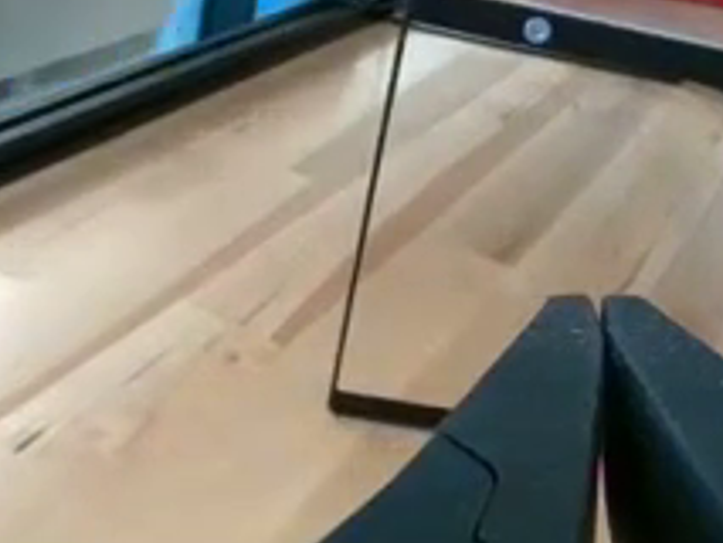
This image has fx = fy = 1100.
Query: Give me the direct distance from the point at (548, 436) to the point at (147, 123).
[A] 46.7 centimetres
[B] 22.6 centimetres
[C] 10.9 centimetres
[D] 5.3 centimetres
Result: [A] 46.7 centimetres
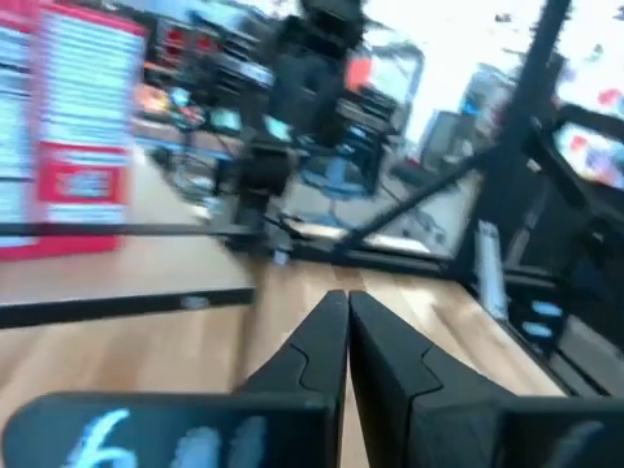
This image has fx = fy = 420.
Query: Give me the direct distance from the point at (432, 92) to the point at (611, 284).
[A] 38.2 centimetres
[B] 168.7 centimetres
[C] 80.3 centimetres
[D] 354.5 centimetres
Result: [D] 354.5 centimetres
